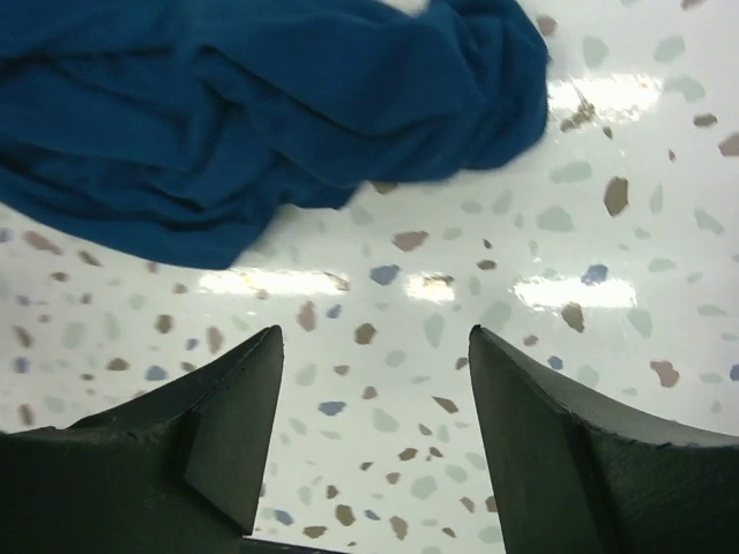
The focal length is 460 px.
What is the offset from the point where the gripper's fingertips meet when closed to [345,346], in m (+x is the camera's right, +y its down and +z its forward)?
(-0.020, 0.023, 0.149)

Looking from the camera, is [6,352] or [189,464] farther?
[6,352]

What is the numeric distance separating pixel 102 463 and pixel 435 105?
18.5 centimetres

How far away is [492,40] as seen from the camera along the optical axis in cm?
20.3

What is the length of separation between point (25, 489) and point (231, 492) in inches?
2.27

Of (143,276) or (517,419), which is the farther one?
(143,276)

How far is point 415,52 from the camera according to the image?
0.623 ft

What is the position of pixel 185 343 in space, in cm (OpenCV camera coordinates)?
(-13.7, 4.2, 32.1)

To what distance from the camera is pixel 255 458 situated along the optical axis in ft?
0.384

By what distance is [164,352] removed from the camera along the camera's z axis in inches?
12.86

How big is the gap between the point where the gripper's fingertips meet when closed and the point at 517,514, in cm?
6.8

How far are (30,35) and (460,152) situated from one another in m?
0.243

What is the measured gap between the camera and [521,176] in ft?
0.822

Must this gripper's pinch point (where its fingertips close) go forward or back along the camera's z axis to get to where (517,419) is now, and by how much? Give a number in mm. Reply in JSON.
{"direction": "back", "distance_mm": 51}

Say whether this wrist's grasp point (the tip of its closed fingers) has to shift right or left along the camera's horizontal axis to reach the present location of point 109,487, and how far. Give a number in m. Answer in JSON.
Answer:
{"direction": "left", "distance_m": 0.032}

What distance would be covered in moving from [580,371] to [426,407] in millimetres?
98

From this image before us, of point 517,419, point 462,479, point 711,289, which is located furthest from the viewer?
point 462,479

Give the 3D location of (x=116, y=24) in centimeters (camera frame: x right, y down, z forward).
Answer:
(-14.4, -14.2, 24.5)

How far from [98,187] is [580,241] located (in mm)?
286

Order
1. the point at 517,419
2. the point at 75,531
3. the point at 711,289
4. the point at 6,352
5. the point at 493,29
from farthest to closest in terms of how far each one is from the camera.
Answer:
1. the point at 6,352
2. the point at 711,289
3. the point at 493,29
4. the point at 517,419
5. the point at 75,531

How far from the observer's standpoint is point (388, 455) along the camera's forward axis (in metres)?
0.314

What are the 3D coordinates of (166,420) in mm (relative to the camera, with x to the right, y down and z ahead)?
(-34, 22, 73)

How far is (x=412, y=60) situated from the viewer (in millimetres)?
191

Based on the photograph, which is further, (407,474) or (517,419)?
(407,474)

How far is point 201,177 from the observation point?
0.777 ft

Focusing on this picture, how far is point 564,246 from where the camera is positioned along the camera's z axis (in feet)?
0.840

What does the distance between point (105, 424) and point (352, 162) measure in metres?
0.169
